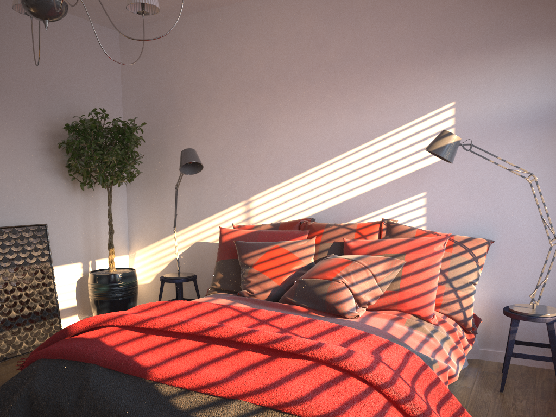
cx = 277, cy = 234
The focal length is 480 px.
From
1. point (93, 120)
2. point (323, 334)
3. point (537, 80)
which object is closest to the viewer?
point (323, 334)

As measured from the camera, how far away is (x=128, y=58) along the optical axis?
4900mm

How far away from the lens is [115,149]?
159 inches

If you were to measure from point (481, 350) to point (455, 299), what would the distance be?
70 centimetres

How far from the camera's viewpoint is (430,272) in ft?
9.75

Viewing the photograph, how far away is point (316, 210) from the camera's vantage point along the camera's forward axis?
4.04m

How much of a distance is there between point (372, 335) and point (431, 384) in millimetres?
327

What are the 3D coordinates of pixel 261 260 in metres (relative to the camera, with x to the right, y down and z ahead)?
(-0.12, 0.18, 3.40)

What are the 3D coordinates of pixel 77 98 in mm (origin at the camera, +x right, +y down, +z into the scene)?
(-1882, -1279, 4509)

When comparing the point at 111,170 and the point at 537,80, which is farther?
the point at 111,170

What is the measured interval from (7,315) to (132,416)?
232 centimetres

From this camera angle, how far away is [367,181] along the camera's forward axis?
3807 millimetres

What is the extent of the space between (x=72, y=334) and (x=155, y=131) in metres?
2.72

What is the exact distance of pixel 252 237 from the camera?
372 cm

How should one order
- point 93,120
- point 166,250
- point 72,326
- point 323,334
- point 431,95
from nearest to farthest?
point 323,334, point 72,326, point 431,95, point 93,120, point 166,250

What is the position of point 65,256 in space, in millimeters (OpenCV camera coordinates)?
(-1959, 200, 4442)

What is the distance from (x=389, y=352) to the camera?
209 centimetres

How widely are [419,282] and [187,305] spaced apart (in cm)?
140

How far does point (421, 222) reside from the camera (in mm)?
3636

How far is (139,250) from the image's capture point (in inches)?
199

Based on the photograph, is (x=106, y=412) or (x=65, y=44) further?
(x=65, y=44)

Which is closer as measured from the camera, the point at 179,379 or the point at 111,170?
the point at 179,379

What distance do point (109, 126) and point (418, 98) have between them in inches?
109
